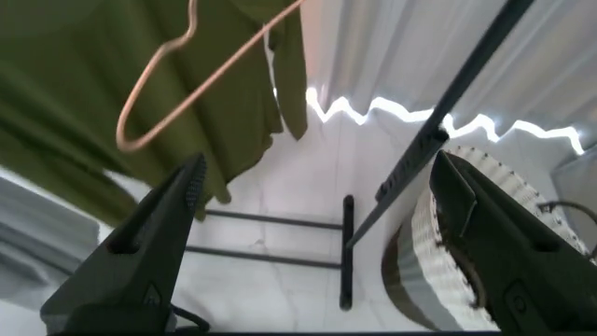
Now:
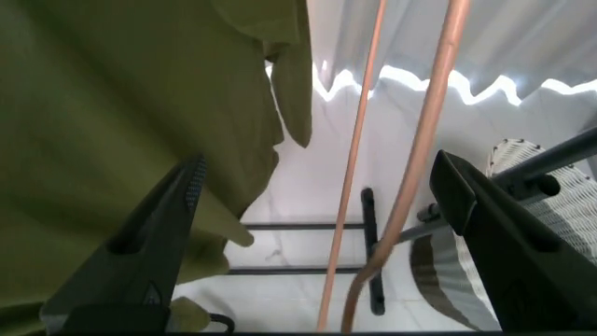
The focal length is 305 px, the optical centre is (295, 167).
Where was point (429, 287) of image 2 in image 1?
[395, 288]
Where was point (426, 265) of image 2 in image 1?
[393, 268]
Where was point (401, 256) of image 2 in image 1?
[372, 257]
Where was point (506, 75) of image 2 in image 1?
[486, 114]
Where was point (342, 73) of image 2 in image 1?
[339, 99]
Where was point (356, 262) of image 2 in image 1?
[332, 260]
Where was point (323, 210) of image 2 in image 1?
[306, 210]
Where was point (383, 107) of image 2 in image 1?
[374, 131]
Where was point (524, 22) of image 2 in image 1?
[493, 66]
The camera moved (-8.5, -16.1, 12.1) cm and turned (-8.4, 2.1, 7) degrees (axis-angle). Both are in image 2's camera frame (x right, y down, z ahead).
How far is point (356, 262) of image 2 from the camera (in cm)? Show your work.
Same point in image 1: (332, 260)
Lens distortion: small
With the camera's turn undone = (332, 260) rotated by (8.4, -2.1, -7) degrees = (328, 208)
Shift in y = 208 - 262 = -54 px
Pixels from centre = 208 - 167 = 41 px
Depth = (focal length * move down - pixels from centre * move ahead) / shift = (305 * (-16.1) - 41 * 12.1) / (-54) = (-4910.5 - 496.1) / (-54) = -5406.6 / (-54) = 100.1 cm
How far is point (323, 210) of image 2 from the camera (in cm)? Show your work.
Same point in image 1: (306, 210)
Lens distortion: small
With the camera's turn undone = (306, 210) rotated by (8.4, -2.1, -7) degrees = (297, 164)
Shift in y = 164 - 210 = -46 px
Pixels from centre = 164 - 167 = -3 px
Depth = (focal length * move down - pixels from centre * move ahead) / shift = (305 * (-16.1) - (-3) * 12.1) / (-46) = (-4910.5 - (-36.3)) / (-46) = -4874.2 / (-46) = 106.0 cm
